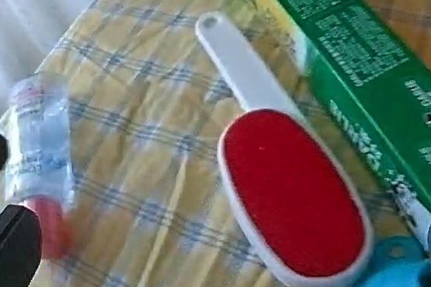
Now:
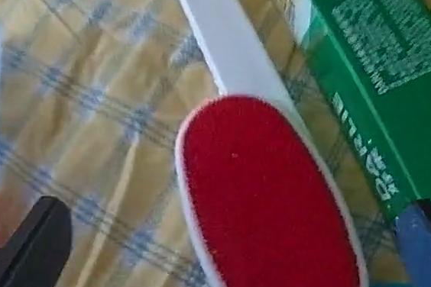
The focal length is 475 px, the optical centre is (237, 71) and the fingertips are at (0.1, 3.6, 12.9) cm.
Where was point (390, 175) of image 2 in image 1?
[375, 145]
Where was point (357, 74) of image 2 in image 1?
[341, 77]
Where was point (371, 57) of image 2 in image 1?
[349, 64]
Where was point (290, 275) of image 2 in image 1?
[312, 234]
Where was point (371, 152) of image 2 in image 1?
[360, 133]
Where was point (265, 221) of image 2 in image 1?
[288, 198]
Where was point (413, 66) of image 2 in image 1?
[379, 66]
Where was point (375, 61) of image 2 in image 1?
[352, 66]
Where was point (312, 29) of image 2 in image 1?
[308, 56]
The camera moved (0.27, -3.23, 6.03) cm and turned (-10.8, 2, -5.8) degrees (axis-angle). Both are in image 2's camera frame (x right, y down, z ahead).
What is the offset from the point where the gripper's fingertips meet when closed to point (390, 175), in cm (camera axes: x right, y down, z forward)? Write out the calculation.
Match in image 1: (375, 145)
Lens distortion: noticeable, but triangulation still works here
With the camera's turn undone = (375, 145) rotated by (10.8, -2, 5.8) degrees = (352, 67)
Disparity in y = 67 - 175 = -108 px
Pixels from centre = 67 - 71 = -4 px
Depth = (focal length * move down - pixels from centre * move ahead) / disparity = (475 * (-3.23) - (-4) * 6.03) / (-108) = (-1534.25 - (-24.12)) / (-108) = -1510.13 / (-108) = 14.0 cm
Right of the camera ≈ 4.8 cm
Down from the camera ≈ 3.3 cm
From the fingertips = (right, down, depth) - fingertips = (4.8, 3.3, 14.0) - (0.1, 3.6, 12.9) = (4.7, -0.3, 1.1) cm
Would the fingertips close on that exact spot? maybe
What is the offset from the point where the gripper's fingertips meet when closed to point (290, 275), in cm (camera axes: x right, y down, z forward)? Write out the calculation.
Match in image 1: (312, 234)
Lens distortion: noticeable, but triangulation still works here
With the camera's turn undone = (312, 234) rotated by (10.8, -2, 5.8) degrees = (280, 144)
Disparity in y = 144 - 275 = -131 px
Pixels from centre = 144 - 71 = 73 px
Depth = (focal length * move down - pixels from centre * move ahead) / disparity = (475 * (-3.23) - 73 * 6.03) / (-131) = (-1534.25 - 440.19) / (-131) = -1974.44 / (-131) = 15.1 cm
Right of the camera ≈ 1.8 cm
Down from the camera ≈ 6.9 cm
From the fingertips = (right, down, depth) - fingertips = (1.8, 6.9, 15.1) - (0.1, 3.6, 12.9) = (1.7, 3.3, 2.2) cm
Would the fingertips close on that exact spot? no
